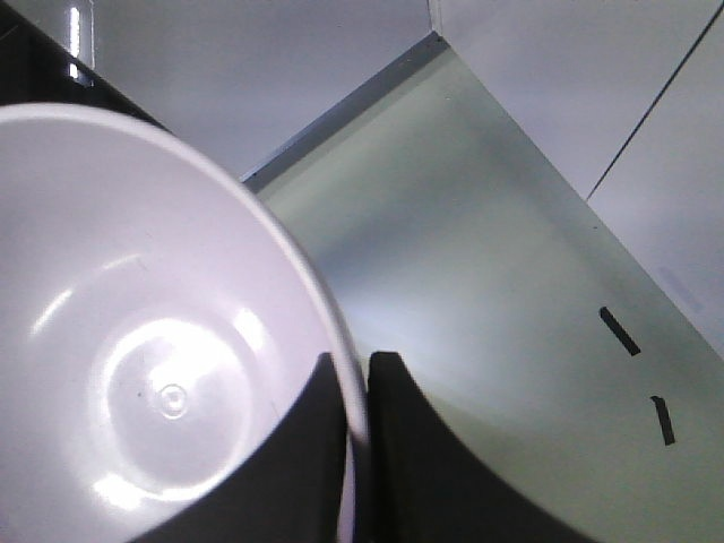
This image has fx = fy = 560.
> Estimate the real-world distance between the spot at (153, 268) and the spot at (459, 397).
~927 millimeters.
> whether the spot at (327, 372) is farther from the viewer than the spot at (459, 397)
No.
> Work out how far the spot at (153, 268) is from the camera's viewpoint.
~175 millimeters.
